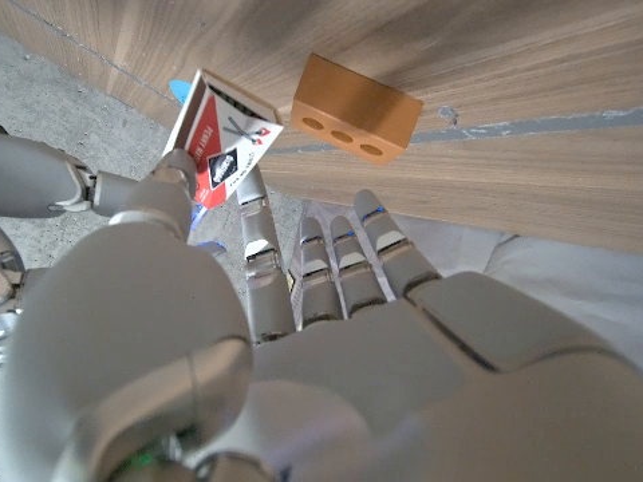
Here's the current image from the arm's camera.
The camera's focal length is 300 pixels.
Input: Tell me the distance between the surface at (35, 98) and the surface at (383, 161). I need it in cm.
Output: Around 71.0 cm
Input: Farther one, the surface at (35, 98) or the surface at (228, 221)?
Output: The surface at (228, 221)
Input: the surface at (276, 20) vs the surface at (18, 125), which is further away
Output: The surface at (18, 125)
